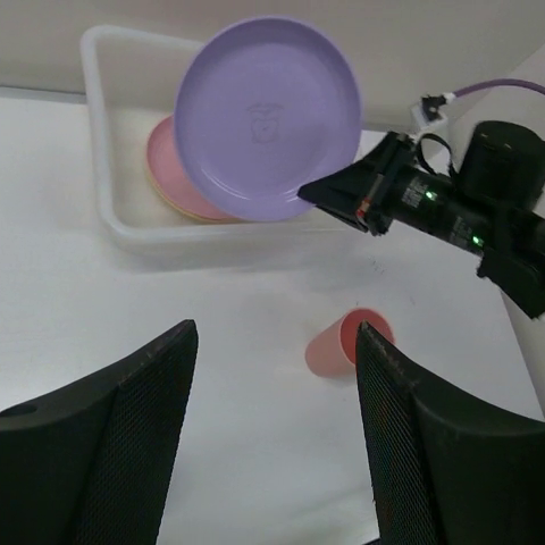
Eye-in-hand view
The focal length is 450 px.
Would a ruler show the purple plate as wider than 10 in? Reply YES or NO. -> NO.
